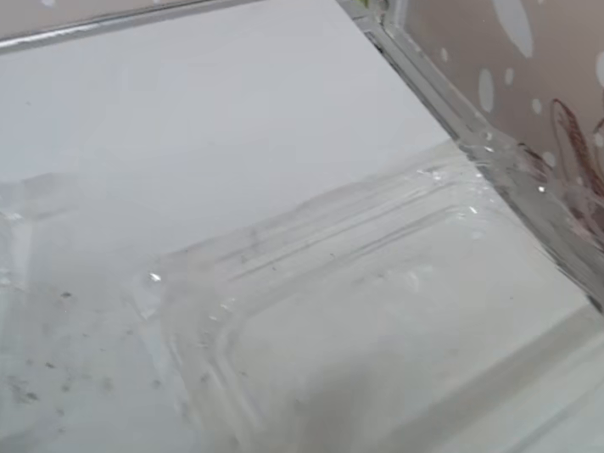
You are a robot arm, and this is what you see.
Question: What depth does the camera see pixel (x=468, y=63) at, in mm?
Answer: 422

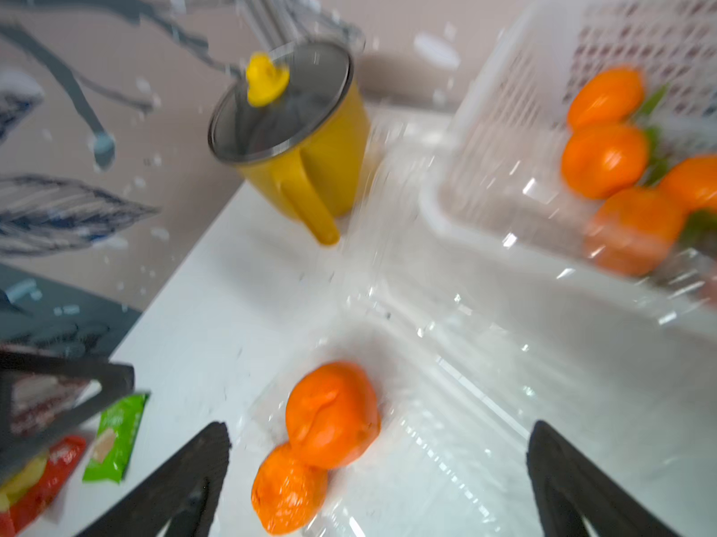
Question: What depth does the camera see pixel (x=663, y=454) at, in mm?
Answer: 191

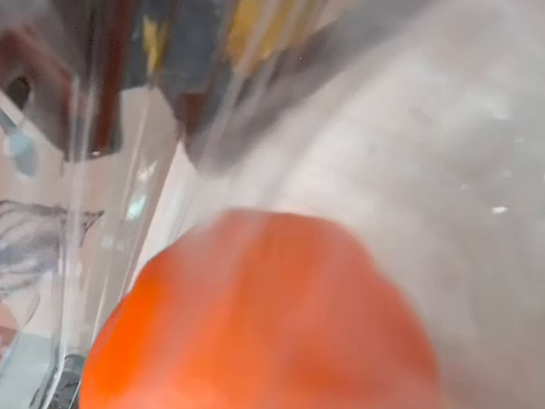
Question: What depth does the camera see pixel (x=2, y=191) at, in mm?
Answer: 470

